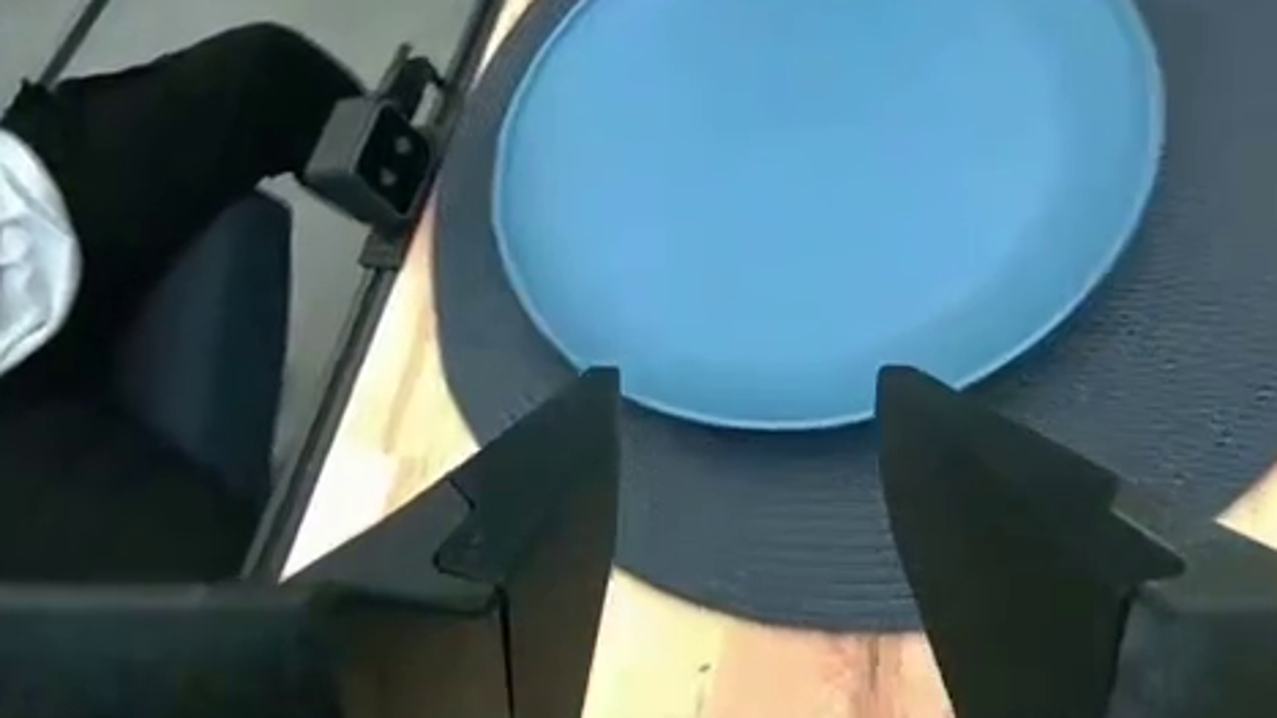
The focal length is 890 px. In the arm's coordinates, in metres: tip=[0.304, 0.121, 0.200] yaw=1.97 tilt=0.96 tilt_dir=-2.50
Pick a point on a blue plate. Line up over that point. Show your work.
Blue plate: at (825, 173)
Spot straight below the gripper: (910, 641)
Error right in the picture ≈ -0.008 m
Error up in the picture ≈ 0.176 m
Picture right, in the arm's axes = (cos(yaw), sin(yaw)) = (cos(1.97), sin(1.97)) = (-0.389, 0.921)
Picture up, in the arm's axes = (-sin(yaw), cos(yaw)) = (-0.921, -0.389)
Move = error right × picture right + error up × picture up = -0.008 × (-0.389, 0.921) + 0.176 × (-0.921, -0.389) = (-0.159, -0.076) m
New position = tip + move = (0.304, 0.121) + (-0.159, -0.076) = (0.145, 0.045) m
Distance to move = √((-0.159)² + (-0.076)²) = 0.176 m
Lined up to begin with (within 0.02 m)? 0.176 ≥ 0.02, so no
